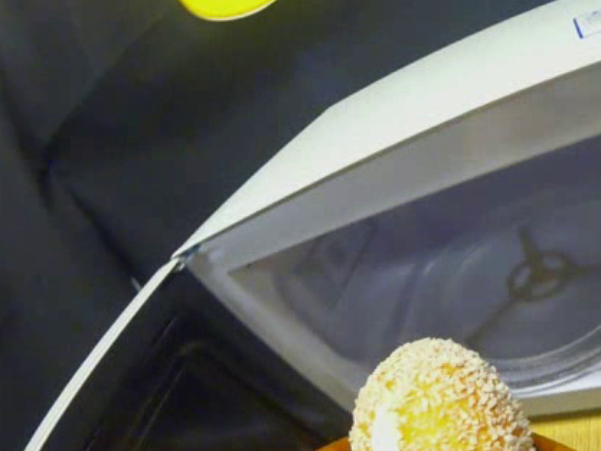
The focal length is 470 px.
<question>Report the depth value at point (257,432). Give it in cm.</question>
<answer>I'd say 26.1 centimeters.</answer>
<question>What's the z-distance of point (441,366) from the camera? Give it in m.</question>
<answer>Roughly 0.112 meters.</answer>
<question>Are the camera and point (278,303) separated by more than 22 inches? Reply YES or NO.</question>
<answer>NO</answer>
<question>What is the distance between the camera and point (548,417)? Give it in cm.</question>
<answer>It's 26.0 centimeters away.</answer>
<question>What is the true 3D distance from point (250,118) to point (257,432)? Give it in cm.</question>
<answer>That's roughly 53.2 centimeters.</answer>
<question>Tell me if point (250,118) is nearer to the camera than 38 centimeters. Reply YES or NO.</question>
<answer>NO</answer>
